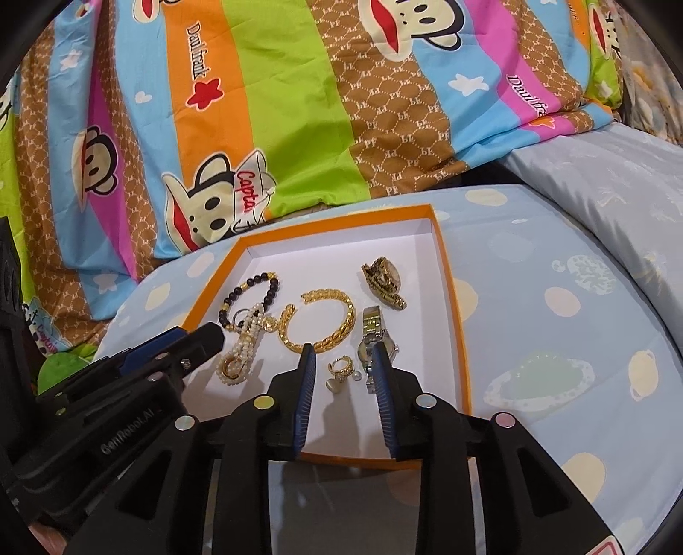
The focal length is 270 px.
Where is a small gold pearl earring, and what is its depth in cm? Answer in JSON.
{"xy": [341, 369], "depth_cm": 16.3}
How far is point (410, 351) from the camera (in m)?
0.16
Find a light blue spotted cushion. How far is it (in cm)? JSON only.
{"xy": [555, 341], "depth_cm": 12.7}
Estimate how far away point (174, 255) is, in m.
0.41
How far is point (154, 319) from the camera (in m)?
0.27
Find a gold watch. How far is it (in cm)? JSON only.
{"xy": [384, 281], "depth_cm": 19.6}
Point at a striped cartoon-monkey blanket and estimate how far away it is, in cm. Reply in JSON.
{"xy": [298, 106], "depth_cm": 32.5}
